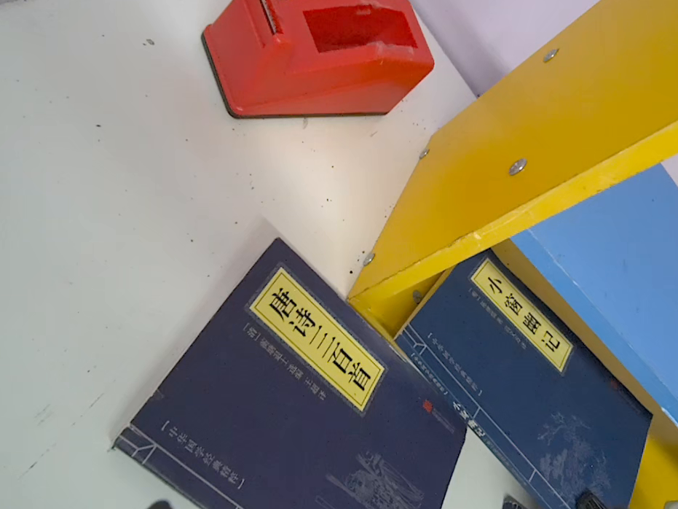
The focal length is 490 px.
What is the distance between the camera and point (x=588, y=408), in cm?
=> It's about 33.2 cm away.
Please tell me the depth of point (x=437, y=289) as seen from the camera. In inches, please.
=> Its depth is about 12.7 in.
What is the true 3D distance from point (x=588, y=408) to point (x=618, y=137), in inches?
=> Best guess: 8.2 in.
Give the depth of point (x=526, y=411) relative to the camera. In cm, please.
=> The camera is 31.6 cm from point (x=526, y=411).
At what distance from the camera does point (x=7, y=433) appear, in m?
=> I'd say 0.226 m.
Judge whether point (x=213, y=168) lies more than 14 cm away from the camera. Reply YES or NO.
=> YES.
